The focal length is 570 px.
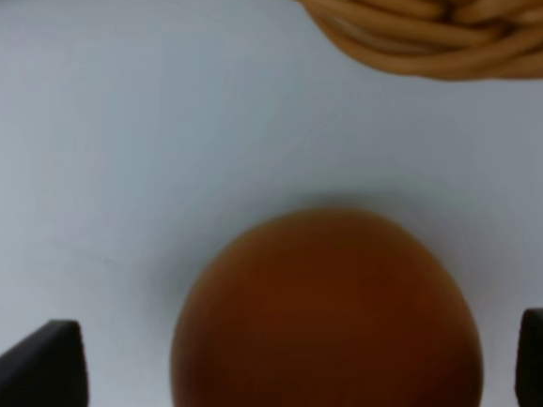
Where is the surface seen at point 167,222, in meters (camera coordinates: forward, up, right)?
(0.161, -0.005, -0.029)

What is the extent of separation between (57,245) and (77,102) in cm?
4.0

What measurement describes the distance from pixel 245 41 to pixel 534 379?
11.0 centimetres

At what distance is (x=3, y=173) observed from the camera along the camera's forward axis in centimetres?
16.3

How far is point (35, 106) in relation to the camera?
16.3 centimetres

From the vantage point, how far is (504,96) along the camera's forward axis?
0.514 feet

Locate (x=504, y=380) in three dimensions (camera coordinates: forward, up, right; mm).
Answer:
(156, -48, 64)

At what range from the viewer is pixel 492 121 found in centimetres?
15.7

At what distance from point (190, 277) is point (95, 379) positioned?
1.52 inches

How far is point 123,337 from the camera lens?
16.1cm

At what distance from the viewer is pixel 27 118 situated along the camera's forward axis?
0.534 feet

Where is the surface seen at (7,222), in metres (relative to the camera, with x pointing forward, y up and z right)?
(0.163, -0.005, -0.074)

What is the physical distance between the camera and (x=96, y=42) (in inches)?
6.37

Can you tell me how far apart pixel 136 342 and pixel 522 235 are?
11.0 cm

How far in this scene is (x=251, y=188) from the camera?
0.525 ft

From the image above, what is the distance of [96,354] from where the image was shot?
0.162 meters

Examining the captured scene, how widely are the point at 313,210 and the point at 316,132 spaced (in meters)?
0.025

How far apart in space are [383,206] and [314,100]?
0.116 ft
